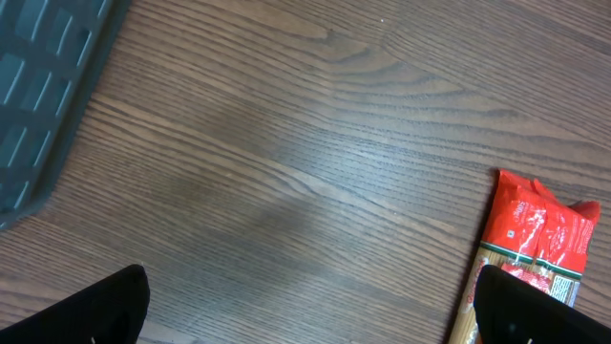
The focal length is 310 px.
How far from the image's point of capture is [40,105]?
204 millimetres

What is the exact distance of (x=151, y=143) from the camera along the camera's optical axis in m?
0.26

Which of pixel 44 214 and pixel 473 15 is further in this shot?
pixel 473 15

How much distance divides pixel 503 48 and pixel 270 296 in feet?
0.99

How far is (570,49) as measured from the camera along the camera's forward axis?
283 mm

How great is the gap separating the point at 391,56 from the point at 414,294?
0.688 feet

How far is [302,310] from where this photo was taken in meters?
0.26

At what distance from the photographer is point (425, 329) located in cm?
27.2

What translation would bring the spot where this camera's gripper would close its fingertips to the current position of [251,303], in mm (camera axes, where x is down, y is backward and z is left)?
(76, -166, 45)

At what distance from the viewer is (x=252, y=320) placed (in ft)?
0.86

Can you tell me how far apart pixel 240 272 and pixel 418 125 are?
19.9 centimetres

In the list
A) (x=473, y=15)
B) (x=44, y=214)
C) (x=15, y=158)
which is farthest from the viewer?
(x=473, y=15)

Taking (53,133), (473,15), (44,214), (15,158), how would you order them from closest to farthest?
(15,158)
(53,133)
(44,214)
(473,15)

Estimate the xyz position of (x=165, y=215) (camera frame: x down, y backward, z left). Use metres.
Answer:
(0.035, -0.257, 0.117)

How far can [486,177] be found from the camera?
277 mm

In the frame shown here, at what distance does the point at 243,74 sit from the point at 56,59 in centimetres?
12.7

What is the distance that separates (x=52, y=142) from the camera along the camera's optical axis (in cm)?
23.0

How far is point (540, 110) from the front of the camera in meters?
0.28

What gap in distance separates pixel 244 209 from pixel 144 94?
127mm

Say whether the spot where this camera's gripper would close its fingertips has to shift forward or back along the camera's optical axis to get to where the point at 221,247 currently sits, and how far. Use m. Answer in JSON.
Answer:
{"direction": "forward", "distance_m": 0.165}

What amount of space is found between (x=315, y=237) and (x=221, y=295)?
0.09m

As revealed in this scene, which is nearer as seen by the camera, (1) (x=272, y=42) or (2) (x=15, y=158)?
(2) (x=15, y=158)

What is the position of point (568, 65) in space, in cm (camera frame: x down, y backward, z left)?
(-9.9, -28.3, -24.2)

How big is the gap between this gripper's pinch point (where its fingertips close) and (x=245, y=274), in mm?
181

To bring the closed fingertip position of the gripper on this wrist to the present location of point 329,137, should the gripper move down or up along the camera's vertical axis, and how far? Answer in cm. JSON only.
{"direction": "up", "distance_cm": 6.4}

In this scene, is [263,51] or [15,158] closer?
[15,158]

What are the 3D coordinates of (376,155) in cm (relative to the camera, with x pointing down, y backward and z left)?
(-1.5, -26.9, -6.1)
